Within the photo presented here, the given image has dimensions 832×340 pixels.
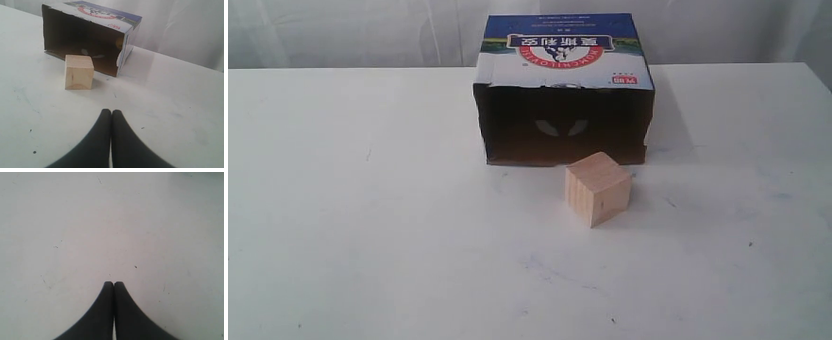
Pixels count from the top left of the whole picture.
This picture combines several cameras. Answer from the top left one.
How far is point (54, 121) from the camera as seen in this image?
319 mm

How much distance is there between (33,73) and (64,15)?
6.60 inches

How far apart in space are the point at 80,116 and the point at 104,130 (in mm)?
263

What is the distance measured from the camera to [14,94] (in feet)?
1.164

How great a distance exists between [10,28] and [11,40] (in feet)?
0.379

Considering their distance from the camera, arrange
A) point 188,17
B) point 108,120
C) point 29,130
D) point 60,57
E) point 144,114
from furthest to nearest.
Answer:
point 188,17 → point 60,57 → point 144,114 → point 29,130 → point 108,120

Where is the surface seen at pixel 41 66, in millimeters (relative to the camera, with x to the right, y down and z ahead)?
(-185, -46, 455)

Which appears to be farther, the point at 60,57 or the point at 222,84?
the point at 222,84

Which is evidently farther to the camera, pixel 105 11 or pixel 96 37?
pixel 105 11

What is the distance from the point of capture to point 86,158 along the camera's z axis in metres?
0.065

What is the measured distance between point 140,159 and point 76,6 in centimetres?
53.7

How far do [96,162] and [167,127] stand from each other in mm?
330

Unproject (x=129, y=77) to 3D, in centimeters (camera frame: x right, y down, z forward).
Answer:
(5.0, -2.0, 49.9)

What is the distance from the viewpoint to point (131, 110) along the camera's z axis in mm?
383

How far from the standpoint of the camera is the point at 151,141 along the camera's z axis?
32.5cm

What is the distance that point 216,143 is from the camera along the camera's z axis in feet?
1.166

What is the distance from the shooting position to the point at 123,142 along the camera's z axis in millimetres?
79

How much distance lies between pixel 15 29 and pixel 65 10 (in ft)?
0.878

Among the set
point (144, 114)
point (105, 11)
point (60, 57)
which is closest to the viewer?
point (144, 114)

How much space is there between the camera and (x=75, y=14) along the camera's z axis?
442mm

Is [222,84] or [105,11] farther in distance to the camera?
[222,84]

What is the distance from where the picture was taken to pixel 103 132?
8.6 centimetres

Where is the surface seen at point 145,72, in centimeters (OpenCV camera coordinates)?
(10.3, -3.6, 54.2)
